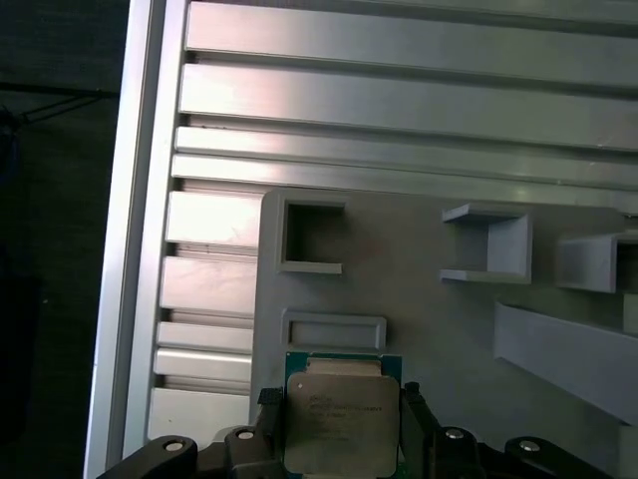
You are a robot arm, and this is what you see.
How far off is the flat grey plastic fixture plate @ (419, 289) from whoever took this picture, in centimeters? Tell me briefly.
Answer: 23.2cm or so.
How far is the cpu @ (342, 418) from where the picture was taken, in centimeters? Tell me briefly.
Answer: Estimated at 14.8cm.
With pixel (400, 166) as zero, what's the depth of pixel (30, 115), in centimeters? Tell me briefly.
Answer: Pixel (30, 115) is 76.3cm farther back.
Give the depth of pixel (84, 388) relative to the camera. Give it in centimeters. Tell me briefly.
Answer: The camera is 106.7cm from pixel (84, 388).
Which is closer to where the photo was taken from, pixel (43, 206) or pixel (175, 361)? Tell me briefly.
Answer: Pixel (175, 361) is closer to the camera.
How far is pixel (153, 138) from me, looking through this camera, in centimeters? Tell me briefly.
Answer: Pixel (153, 138) sits about 24.4cm away.
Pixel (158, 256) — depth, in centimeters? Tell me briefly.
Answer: That's 24.1cm.
